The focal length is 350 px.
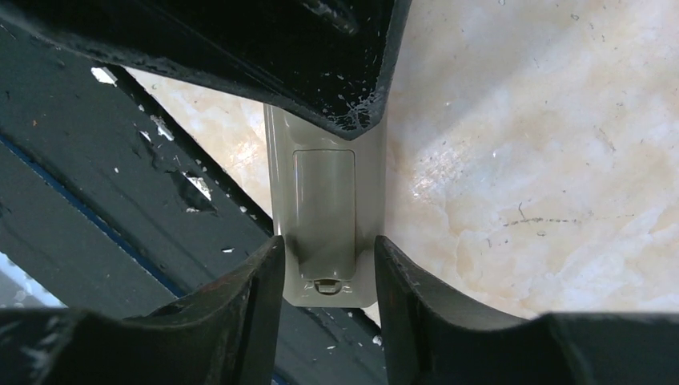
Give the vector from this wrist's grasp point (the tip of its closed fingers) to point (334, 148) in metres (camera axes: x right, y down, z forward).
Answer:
(0.002, -0.038, -0.016)

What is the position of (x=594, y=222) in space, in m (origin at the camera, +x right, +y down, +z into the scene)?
(0.118, 0.013, 0.158)

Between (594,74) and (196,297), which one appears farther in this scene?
(594,74)

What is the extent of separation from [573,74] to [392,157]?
0.080 meters

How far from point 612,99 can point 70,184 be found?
24.7 cm

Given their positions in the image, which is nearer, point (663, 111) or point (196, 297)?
point (196, 297)

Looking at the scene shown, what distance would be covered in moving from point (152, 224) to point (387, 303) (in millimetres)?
125

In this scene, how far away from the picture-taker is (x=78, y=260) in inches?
6.92

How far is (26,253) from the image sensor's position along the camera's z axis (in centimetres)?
17.6

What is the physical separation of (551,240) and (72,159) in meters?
0.230

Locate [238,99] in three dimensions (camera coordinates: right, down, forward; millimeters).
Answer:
(-44, -41, 151)

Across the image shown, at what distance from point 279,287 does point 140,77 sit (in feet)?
0.362

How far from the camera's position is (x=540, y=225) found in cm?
16.1

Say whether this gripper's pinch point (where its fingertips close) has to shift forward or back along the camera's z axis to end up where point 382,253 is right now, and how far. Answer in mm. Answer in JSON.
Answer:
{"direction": "back", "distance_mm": 23}

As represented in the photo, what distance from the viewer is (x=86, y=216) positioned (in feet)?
0.553

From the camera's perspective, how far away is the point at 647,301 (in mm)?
170

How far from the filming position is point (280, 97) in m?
0.078

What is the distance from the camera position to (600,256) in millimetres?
164

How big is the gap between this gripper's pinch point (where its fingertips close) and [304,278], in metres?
0.020

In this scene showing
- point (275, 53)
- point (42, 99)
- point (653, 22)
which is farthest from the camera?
point (42, 99)

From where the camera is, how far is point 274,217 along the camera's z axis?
0.153 meters

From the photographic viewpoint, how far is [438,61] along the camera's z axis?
140mm

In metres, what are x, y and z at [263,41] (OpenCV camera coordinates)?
(-0.014, -0.029, 0.065)

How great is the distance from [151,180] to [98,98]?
0.042 metres

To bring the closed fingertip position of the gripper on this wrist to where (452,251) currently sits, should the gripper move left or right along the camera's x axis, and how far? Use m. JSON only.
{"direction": "right", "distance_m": 0.059}

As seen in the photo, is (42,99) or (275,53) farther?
(42,99)

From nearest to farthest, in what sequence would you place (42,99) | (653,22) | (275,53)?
(275,53) < (653,22) < (42,99)
